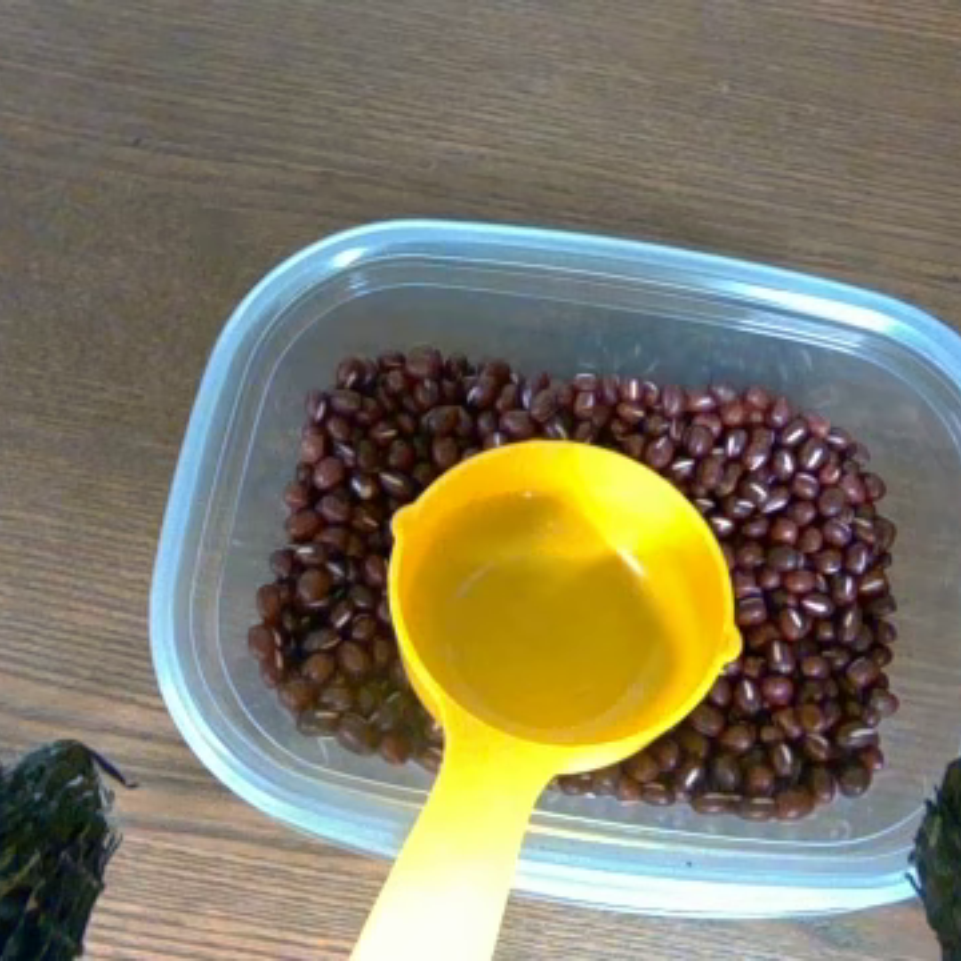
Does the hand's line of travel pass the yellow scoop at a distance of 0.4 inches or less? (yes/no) No.
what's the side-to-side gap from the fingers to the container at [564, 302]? Right 0.3 inches.
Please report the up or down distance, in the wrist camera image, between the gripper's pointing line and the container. Up 1.2 inches.
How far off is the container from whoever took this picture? About 7.1 inches.
